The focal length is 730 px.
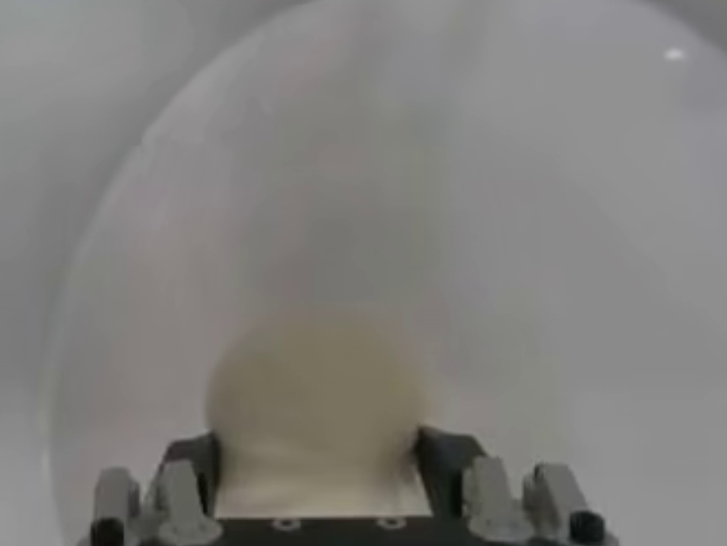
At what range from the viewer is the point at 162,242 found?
0.808ft

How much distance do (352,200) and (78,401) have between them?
0.393ft

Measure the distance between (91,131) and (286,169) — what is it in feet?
0.231

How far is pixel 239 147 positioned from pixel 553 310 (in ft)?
0.452

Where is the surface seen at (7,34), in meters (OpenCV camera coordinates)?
(-0.124, -0.083, 0.244)

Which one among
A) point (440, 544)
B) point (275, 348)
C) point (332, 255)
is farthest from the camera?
point (332, 255)

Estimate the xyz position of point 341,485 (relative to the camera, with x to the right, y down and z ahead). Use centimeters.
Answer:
(-0.7, 6.6, 22.8)

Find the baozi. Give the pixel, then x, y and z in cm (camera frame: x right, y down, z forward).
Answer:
(317, 390), at (-1.5, 3.7, 23.2)

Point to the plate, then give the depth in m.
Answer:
(571, 195), 0.293 m

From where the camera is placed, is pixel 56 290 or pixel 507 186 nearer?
pixel 56 290

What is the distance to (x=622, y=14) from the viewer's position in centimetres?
27.5

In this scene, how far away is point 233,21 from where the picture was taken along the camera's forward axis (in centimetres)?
26.5

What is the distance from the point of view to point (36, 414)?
9.83 inches

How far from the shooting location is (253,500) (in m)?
0.223

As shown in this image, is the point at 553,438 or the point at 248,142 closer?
the point at 248,142

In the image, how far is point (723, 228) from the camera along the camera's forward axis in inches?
11.93

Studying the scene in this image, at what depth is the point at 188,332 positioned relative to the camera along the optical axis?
0.838 ft

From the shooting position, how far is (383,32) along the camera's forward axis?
25.7cm

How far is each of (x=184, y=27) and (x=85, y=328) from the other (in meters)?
0.113
